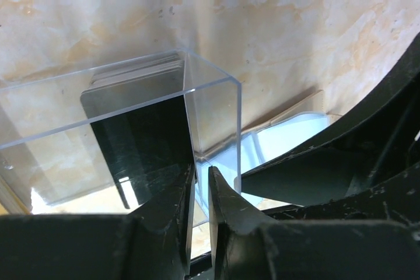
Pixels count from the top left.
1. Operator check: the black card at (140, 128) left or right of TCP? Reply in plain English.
With the gripper as reference, the black card at (140, 128) sits to the left.
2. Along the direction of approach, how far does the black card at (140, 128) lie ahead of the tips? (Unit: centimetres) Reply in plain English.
Looking down the gripper's axis, the fingertips are behind the black card at (140, 128) by 1.4 cm.
